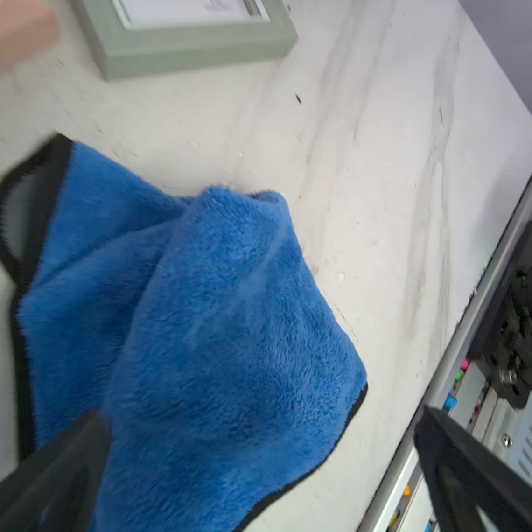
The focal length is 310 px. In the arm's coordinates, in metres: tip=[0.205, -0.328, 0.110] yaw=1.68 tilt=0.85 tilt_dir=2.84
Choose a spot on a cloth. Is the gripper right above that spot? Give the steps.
Cloth: pixel (205, 311)
Spot straight below the gripper: (231, 404)
Error right in the picture ≈ -0.013 m
Error up in the picture ≈ 0.035 m
Picture right, in the arm's axes = (cos(yaw), sin(yaw)) = (cos(1.68), sin(1.68)) = (-0.109, 0.994)
Picture up, in the arm's axes = (-sin(yaw), cos(yaw)) = (-0.994, -0.109)
Move = error right × picture right + error up × picture up = -0.013 × (-0.109, 0.994) + 0.035 × (-0.994, -0.109) = (-0.033, -0.017) m
Goal = tip + move = (0.205, -0.328) + (-0.033, -0.017) = (0.172, -0.345) m
Length of the move = √((-0.033)² + (-0.017)²) = 0.037 m
Lined up (within 0.02 m)? 0.037 ≥ 0.02, so no
